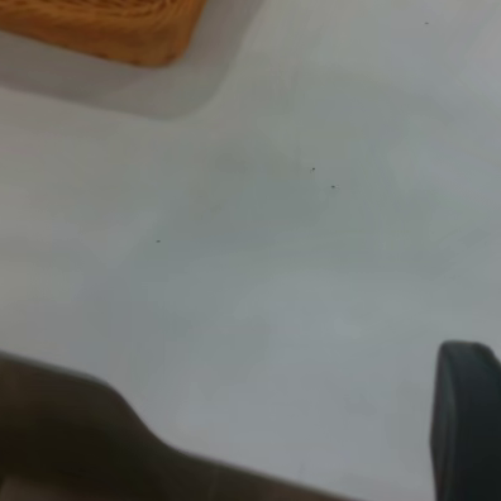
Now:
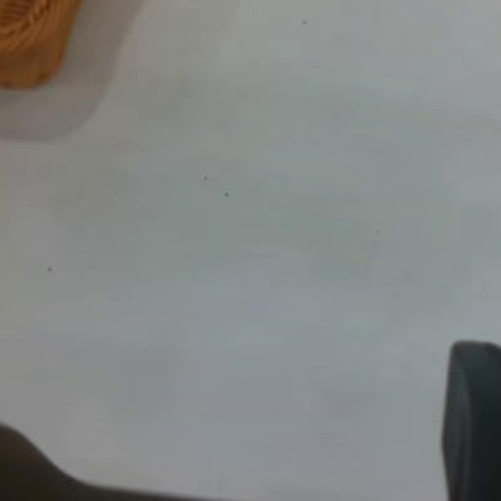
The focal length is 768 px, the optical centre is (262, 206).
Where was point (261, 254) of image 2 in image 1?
[362, 250]
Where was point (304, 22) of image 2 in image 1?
[428, 23]
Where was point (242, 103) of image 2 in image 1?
[357, 99]
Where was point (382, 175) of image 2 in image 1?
[494, 184]
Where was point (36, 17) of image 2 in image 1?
out of view
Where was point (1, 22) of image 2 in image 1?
[135, 2]
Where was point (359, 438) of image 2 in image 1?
hidden
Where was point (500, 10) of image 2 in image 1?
out of view
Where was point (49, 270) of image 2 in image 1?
[158, 242]
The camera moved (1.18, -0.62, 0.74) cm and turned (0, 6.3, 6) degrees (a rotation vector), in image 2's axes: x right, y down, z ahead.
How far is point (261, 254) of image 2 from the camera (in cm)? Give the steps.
Match in image 1: (362, 250)
Lens distortion: small
Without the rotation = (362, 250) rotated by (0, -6.3, -6) degrees = (281, 243)
Shift in x = 281 - 261 = 20 px
Pixels from centre = 281 - 262 = 19 px
Depth = (focal length * move right - pixels from centre * move ahead) / shift = (768 * 1.18 - 19 * 0.74) / 20 = (906.24 - 14.06) / 20 = 892.18 / 20 = 44.6 cm
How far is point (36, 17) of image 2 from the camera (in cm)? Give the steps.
Match in image 1: out of view, so can't triangulate
Depth by eye ≈ 40.4 cm
